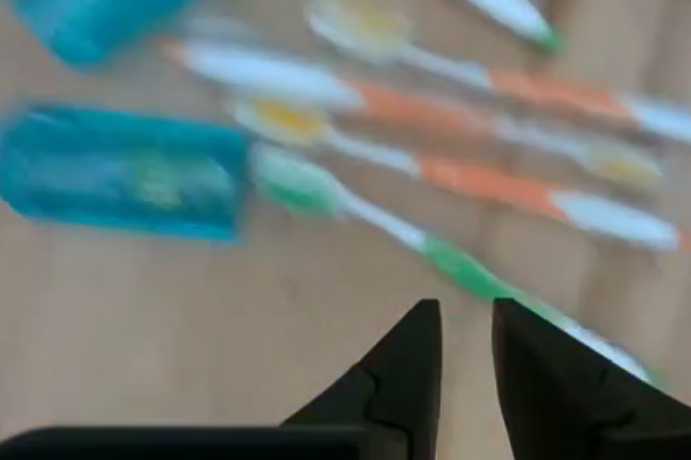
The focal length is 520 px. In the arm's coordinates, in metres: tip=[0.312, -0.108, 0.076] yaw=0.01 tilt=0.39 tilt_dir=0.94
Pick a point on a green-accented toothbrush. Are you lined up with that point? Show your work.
Green-accented toothbrush: pixel (450, 265)
Spot straight below the gripper: (390, 270)
Offset right in the picture ~ 0.023 m
Offset up in the picture ~ 0.001 m
Picture right, in the arm's axes = (cos(yaw), sin(yaw)) = (cos(0.01), sin(0.01)) = (1.000, 0.010)
Picture up, in the arm's axes = (-sin(yaw), cos(yaw)) = (-0.010, 1.000)
Move = offset right * picture right + offset up * picture up = 0.023 * (1.000, 0.010) + 0.001 * (-0.010, 1.000) = (0.023, 0.001) m
New position = tip + move = (0.312, -0.108) + (0.023, 0.001) = (0.335, -0.107) m
Length of the move = sqrt(0.023**2 + 0.001**2) = 0.023 m
Lined up (within 0.02 m)? 0.023 >= 0.02, so no
